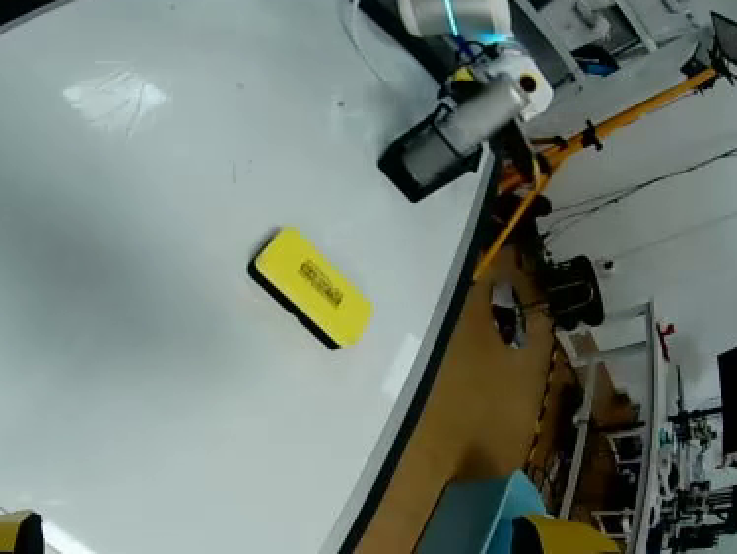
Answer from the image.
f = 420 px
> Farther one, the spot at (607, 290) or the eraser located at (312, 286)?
It's the spot at (607, 290).
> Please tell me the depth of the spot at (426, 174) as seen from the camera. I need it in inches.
Around 19.5 in.
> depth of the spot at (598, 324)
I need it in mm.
1679 mm.
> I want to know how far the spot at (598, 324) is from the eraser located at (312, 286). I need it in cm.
Approximately 174.0 cm.
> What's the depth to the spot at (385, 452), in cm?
Roughly 36.9 cm from the viewpoint.
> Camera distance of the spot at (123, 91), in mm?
315 mm, roughly.
